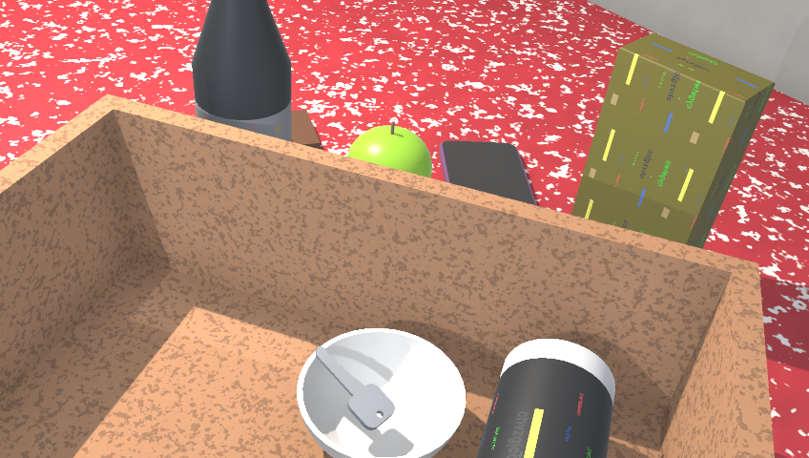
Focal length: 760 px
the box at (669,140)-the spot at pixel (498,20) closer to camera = The box at (669,140)
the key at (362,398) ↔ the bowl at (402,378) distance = 4.1 centimetres
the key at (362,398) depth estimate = 40.7 centimetres
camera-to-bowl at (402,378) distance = 44.1 centimetres
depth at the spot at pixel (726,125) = 42.6 centimetres
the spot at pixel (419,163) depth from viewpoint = 55.8 centimetres
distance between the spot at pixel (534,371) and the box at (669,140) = 17.0 centimetres
